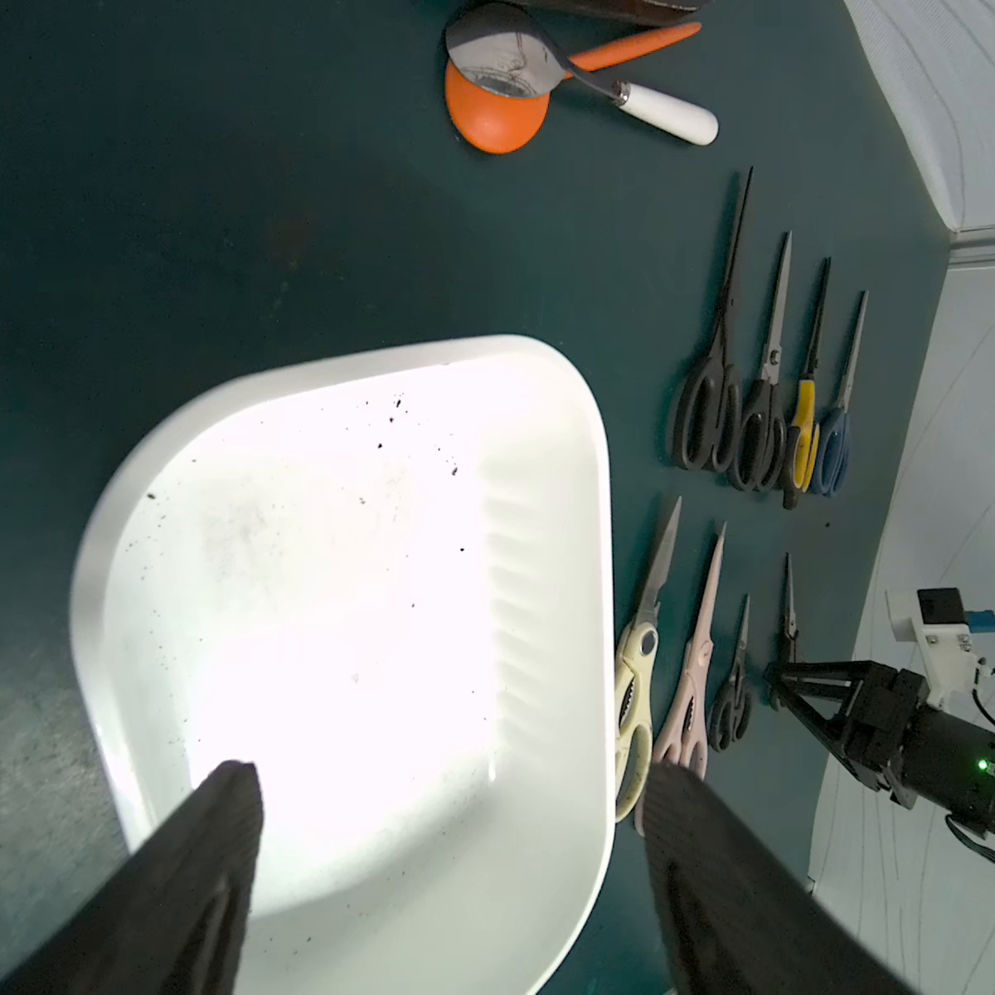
1. Left or right: where is the large black scissors at (708, 402) relative to the jaws?
right
2. How far ahead, along the approach direction, is the large black scissors at (708, 402) from the gripper fingers? I need it in cm. Digits only.
24.9
3. need to line the fingers up with the overlying yellow scissors at (637, 644), which way, left or right?
right
